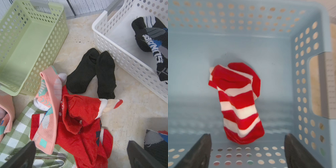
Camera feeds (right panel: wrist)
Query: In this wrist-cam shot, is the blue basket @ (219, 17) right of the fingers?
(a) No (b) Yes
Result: (a)
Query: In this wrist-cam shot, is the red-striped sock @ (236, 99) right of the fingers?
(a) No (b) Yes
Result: (a)
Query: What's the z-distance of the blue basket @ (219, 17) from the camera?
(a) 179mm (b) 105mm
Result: (a)
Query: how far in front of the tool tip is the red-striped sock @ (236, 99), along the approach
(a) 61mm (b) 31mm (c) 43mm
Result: (a)
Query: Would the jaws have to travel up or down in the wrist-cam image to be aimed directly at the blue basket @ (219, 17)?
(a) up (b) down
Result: (a)
